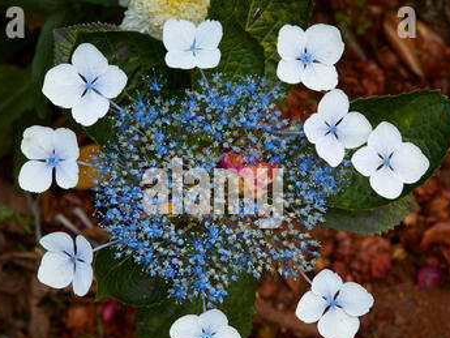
how far away is pixel (253, 153) from the camera in this shot
Answer: 12.3 inches
Is the separation between the blue fertile floret cluster at (205, 148) and the camera under 7.4 inches? True or false?
Answer: false
Camera-to-flower petal at (63, 86) range?
Answer: 12.1 inches
From the camera's point of view, which is nearer: the white sterile floret at (85, 84) or pixel (265, 311)?
Answer: the white sterile floret at (85, 84)
How far into the scene is pixel (286, 185), counting from the camera?
Answer: 13.0 inches
In this picture, how far from the camera is pixel (264, 29)?
Answer: 14.0 inches
Tell me how far it is between pixel (253, 153) and the blue fertile floret cluster at (205, 148).
Answer: 1.0 inches
